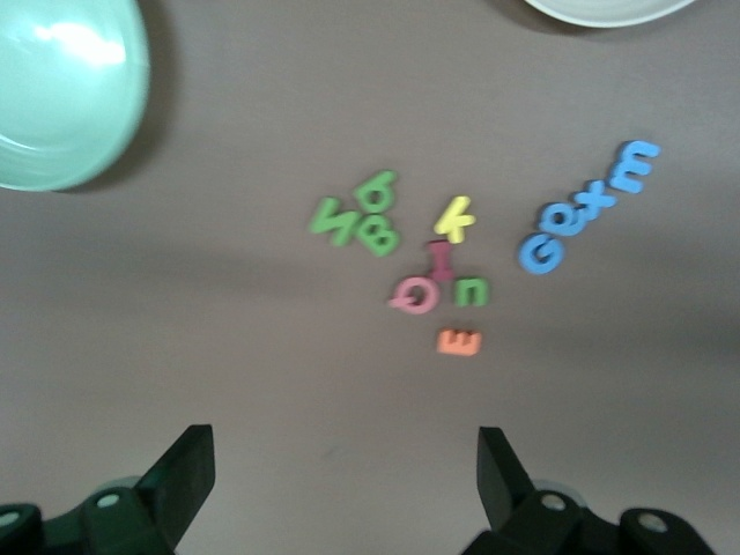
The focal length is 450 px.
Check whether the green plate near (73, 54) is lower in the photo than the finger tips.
No.
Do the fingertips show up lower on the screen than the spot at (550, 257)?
Yes.
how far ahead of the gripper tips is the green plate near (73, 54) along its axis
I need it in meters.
0.174 meters forward.
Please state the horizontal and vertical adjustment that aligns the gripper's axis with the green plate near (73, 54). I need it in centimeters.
Move 20.6 centimeters left and 21.2 centimeters up.
